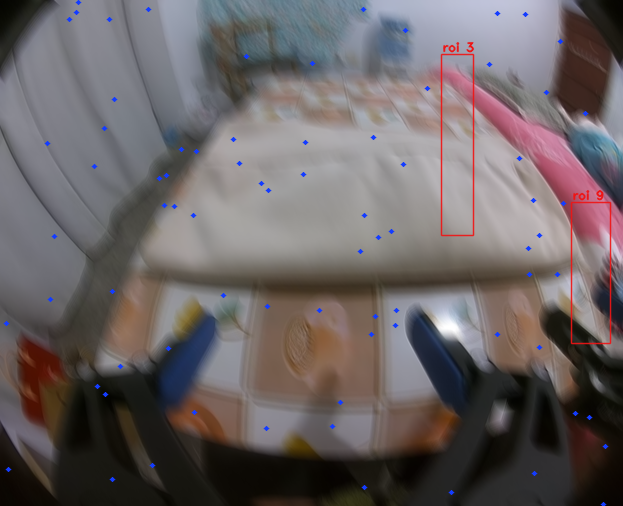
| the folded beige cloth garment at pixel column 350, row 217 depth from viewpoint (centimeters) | 18.9 |
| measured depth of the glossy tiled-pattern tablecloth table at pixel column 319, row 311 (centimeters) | 18.9 |
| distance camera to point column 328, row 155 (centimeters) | 25.1 |
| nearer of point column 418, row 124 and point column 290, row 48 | point column 418, row 124 |
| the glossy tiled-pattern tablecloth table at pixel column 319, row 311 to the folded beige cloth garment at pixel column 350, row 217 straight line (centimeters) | 7.9 |
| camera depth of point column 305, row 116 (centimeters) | 39.9 |
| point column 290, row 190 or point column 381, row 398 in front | point column 381, row 398 |
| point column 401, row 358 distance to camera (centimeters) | 16.2 |
